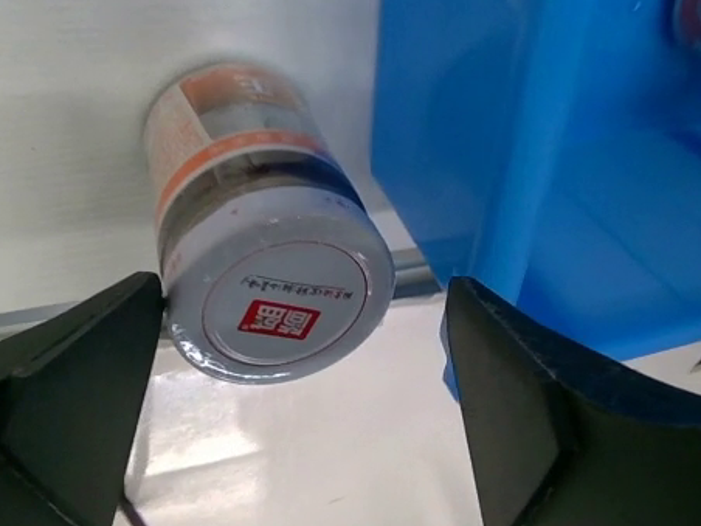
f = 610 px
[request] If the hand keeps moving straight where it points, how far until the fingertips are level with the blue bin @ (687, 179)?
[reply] Close to 0.100 metres.
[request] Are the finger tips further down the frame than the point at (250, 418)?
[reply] No.
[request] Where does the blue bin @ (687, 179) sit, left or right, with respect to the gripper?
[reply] It's right for the blue bin @ (687, 179).
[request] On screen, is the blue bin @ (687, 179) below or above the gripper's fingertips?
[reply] In the image, the blue bin @ (687, 179) is above the gripper's fingertips.
